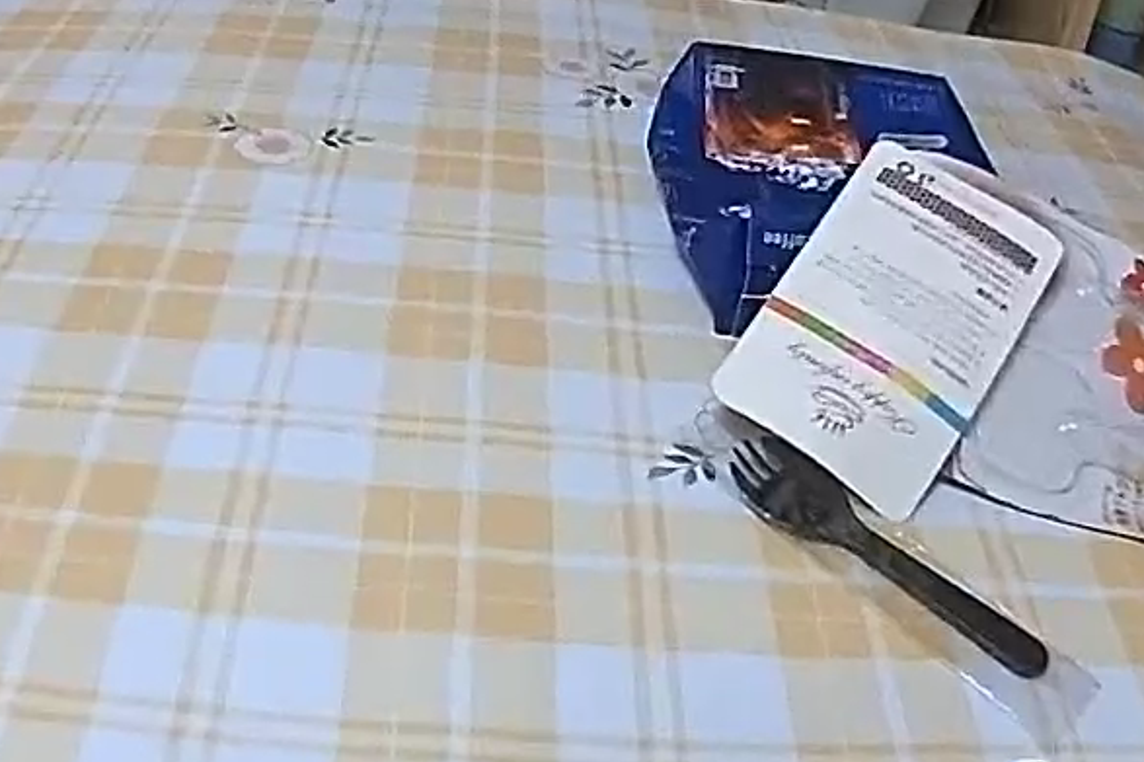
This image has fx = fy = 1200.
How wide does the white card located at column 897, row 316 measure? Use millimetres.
roughly 70 millimetres
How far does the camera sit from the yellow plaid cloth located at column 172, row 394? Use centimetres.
The depth is 33.5 centimetres.
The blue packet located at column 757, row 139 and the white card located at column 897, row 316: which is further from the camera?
The blue packet is more distant.
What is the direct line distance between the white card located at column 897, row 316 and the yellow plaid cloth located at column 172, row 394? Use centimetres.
About 21.2 centimetres apart.
